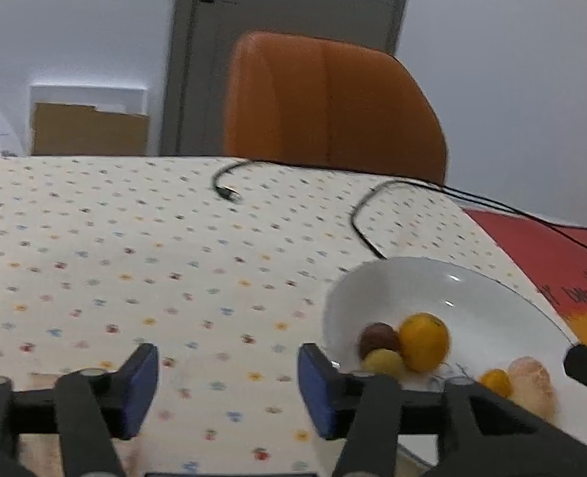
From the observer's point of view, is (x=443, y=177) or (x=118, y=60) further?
(x=118, y=60)

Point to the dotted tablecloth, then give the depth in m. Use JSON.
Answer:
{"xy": [24, 267], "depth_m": 0.300}

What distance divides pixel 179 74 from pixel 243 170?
1.234 metres

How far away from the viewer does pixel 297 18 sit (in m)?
1.583

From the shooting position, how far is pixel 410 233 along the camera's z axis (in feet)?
1.588

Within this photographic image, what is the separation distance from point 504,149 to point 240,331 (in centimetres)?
113.4

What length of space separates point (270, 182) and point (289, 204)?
0.053m

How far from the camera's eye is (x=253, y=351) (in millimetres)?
285

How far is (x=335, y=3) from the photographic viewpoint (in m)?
1.587

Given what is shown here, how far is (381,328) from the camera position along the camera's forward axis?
28.5cm

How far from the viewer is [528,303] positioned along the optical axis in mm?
334

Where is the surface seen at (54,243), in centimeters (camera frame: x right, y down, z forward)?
(-19.6, 0.3, 33.4)

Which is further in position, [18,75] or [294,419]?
[18,75]

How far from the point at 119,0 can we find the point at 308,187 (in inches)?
52.37

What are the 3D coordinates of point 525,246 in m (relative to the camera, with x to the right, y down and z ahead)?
(0.313, 0.008, 0.544)

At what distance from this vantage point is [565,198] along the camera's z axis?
95.7 cm

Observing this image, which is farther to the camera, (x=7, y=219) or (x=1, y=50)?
(x=1, y=50)

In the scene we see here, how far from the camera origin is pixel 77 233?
13.86 inches
